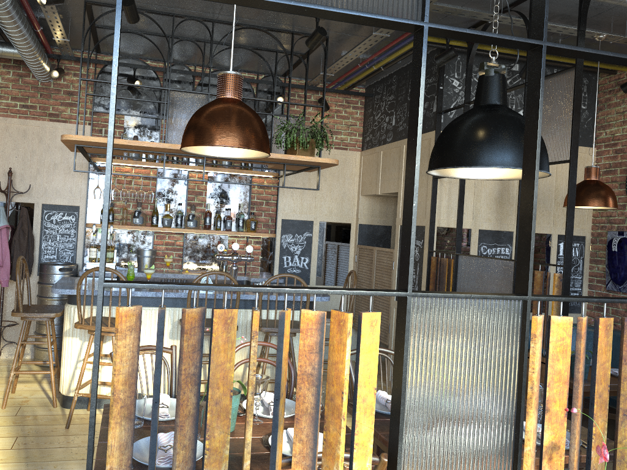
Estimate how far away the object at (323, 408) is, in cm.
220.6
